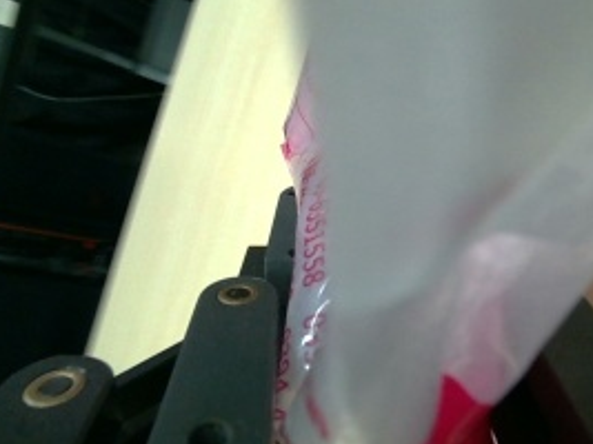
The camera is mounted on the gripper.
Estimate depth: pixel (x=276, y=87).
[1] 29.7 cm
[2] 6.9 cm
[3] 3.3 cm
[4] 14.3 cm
[1] 29.7 cm
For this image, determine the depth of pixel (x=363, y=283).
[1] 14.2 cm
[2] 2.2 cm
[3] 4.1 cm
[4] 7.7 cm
[4] 7.7 cm
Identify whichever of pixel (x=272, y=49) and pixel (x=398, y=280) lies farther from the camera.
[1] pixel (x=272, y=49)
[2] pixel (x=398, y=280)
[1] pixel (x=272, y=49)
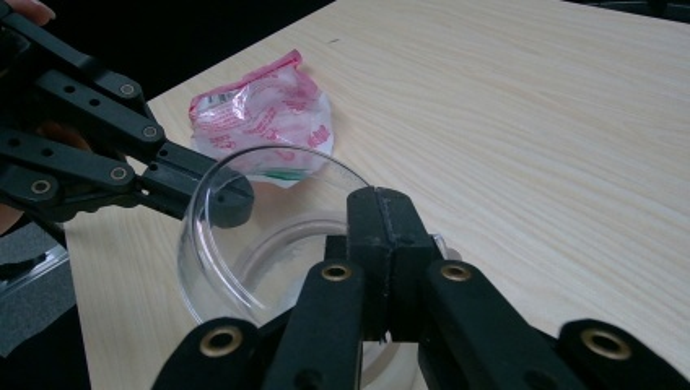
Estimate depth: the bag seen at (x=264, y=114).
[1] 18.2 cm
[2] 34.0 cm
[2] 34.0 cm
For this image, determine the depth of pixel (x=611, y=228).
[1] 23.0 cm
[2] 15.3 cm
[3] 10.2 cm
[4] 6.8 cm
[1] 23.0 cm
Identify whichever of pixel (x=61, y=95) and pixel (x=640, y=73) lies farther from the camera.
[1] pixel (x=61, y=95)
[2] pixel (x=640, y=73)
[2] pixel (x=640, y=73)
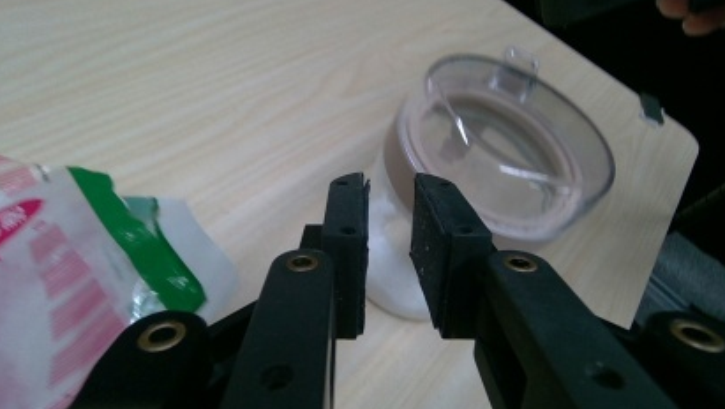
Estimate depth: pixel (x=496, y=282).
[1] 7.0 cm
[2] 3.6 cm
[1] 7.0 cm
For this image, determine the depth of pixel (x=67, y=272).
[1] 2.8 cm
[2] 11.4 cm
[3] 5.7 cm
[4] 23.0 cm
[2] 11.4 cm
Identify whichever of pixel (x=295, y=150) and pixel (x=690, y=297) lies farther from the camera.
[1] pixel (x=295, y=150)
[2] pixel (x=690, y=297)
[2] pixel (x=690, y=297)
